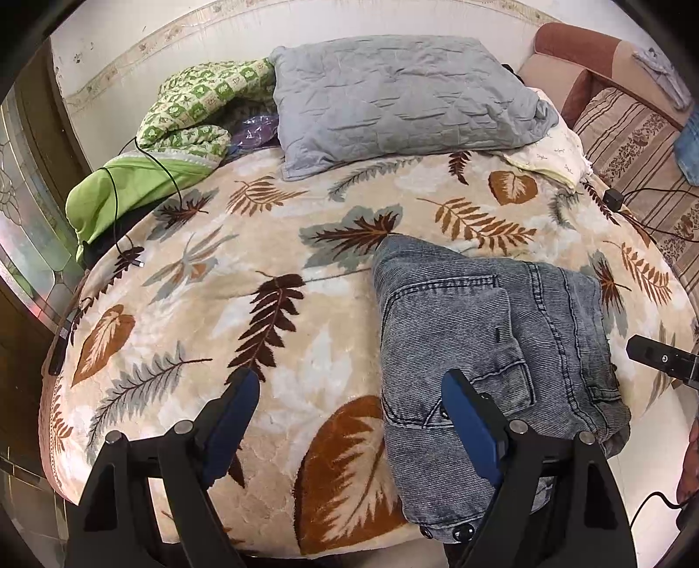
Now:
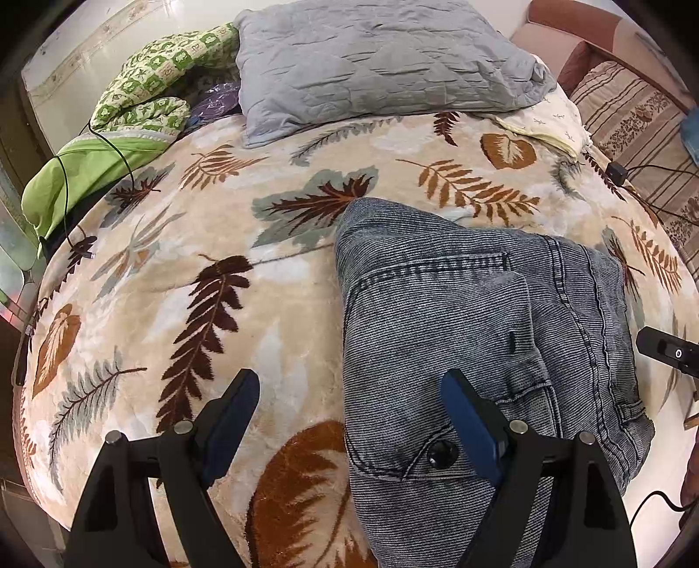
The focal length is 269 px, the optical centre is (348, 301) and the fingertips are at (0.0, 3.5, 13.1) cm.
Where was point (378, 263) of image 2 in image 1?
[407, 281]
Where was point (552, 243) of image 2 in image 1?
[532, 267]
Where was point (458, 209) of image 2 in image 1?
[466, 241]
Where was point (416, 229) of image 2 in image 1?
[433, 258]
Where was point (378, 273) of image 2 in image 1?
[407, 288]
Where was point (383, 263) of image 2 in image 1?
[410, 281]
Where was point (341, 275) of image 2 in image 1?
[379, 290]
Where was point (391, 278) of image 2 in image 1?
[415, 291]
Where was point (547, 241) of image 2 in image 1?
[528, 266]
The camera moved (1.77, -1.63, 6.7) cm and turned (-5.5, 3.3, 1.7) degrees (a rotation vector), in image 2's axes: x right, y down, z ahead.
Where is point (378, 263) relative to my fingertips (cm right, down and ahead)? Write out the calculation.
In image 1: (407, 281)
Lens distortion: too large to triangulate
Depth by eye ~ 14.2 cm
Right of the camera = (x - centre x) * depth / focal length = (378 - 348) * 14.2 / 269 = 1.6 cm
Down from the camera = (y - centre y) * depth / focal length = (263 - 301) * 14.2 / 269 = -2.0 cm
Offset = (right, down, depth) - fingertips = (1.6, -2.0, 14.2) - (0.0, 3.5, 13.1) = (1.6, -5.5, 1.1) cm
Between the fingers? no
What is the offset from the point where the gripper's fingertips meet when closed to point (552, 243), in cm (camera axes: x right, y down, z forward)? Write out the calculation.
In image 1: (532, 267)
Lens distortion: too large to triangulate
Depth by eye ~ 13.7 cm
Right of the camera ~ 13.5 cm
Down from the camera ~ -3.8 cm
Offset = (right, down, depth) - fingertips = (13.5, -3.8, 13.7) - (0.0, 3.5, 13.1) = (13.5, -7.3, 0.6) cm
Between the fingers? no
